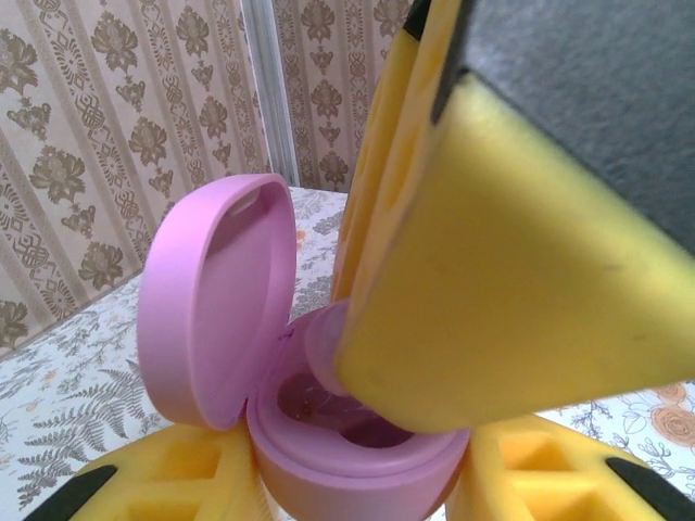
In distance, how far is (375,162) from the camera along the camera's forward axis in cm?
7.5

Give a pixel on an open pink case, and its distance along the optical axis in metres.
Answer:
(348, 445), 0.061 metres

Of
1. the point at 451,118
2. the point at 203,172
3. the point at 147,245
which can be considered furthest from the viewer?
the point at 203,172

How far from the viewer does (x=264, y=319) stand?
99 millimetres

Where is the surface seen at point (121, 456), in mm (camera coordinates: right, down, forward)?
(-36, 30, 65)

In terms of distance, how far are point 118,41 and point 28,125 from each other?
0.556 ft

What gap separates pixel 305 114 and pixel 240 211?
0.81 m

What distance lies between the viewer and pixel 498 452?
0.210 feet

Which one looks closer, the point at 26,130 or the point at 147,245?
the point at 26,130

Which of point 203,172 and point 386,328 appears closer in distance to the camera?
point 386,328

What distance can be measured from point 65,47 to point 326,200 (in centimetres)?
43.6

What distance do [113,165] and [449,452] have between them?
25.83 inches

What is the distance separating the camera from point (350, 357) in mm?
49

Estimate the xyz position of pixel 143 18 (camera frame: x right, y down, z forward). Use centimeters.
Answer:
(-29.4, -34.4, 59.3)

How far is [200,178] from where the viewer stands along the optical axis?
28.99 inches

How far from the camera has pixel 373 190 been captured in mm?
73

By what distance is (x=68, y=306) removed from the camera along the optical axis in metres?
0.57

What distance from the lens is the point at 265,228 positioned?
0.10m
